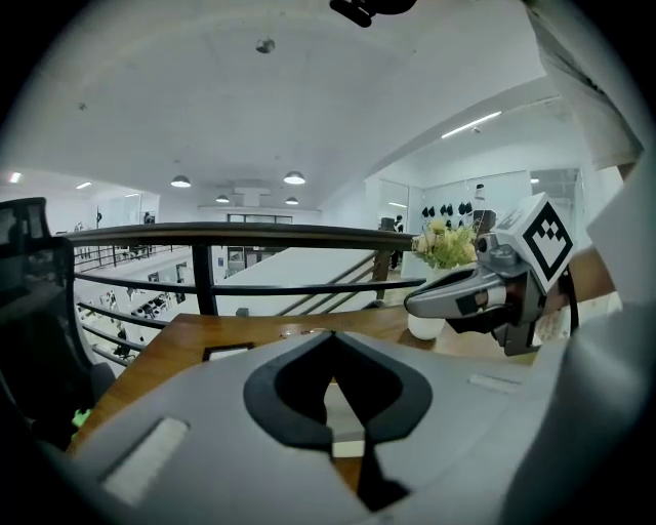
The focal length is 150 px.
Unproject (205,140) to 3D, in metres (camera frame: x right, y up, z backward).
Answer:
(-2.876, 2.745, -2.499)

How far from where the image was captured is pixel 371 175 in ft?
9.043

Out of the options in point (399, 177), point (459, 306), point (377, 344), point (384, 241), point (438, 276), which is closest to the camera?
point (377, 344)

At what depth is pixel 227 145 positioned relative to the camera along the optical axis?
2844 mm

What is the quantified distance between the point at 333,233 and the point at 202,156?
16.327 feet

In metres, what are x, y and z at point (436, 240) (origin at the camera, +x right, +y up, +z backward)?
(0.248, 0.041, -0.312)

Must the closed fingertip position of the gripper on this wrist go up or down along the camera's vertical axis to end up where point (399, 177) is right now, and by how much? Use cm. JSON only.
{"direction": "up", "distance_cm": 190.3}

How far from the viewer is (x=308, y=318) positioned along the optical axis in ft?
1.482

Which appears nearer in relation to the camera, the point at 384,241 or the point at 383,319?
the point at 383,319

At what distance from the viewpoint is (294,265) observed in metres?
2.029

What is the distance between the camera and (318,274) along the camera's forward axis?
6.837 ft

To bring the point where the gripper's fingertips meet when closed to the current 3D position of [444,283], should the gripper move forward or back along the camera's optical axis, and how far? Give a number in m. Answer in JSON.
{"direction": "forward", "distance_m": 0.050}

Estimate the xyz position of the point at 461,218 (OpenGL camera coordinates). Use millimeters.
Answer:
(2696, 795, -2505)

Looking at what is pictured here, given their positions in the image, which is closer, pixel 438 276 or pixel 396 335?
pixel 438 276

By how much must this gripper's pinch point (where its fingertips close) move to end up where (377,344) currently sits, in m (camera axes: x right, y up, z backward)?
(0.022, 0.001, 0.026)

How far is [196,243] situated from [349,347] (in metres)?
0.559

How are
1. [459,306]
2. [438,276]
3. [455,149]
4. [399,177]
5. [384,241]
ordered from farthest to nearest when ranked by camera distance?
1. [399,177]
2. [455,149]
3. [384,241]
4. [438,276]
5. [459,306]

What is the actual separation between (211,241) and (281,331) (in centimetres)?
35.7

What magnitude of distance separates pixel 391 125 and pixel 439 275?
94.61 inches

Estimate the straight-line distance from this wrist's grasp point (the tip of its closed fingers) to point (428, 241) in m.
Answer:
0.326

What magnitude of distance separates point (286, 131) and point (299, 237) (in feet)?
11.650

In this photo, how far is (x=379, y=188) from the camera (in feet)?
10.051

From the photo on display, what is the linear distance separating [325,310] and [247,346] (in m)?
1.802

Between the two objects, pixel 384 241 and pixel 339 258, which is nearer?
pixel 384 241

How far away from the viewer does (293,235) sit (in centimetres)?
48.3

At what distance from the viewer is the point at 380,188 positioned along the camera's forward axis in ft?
10.792

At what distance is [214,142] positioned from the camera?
103.80 inches
